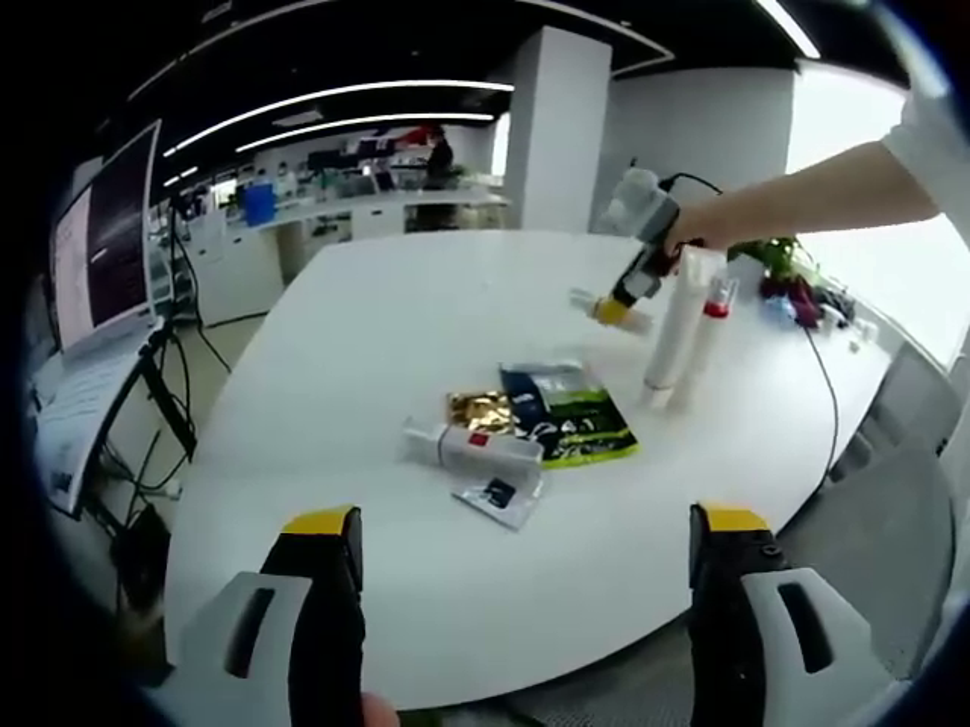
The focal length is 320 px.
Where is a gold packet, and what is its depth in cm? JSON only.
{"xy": [479, 409], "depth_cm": 32.7}
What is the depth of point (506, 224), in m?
2.89
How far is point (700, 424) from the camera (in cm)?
33.0
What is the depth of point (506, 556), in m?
0.20
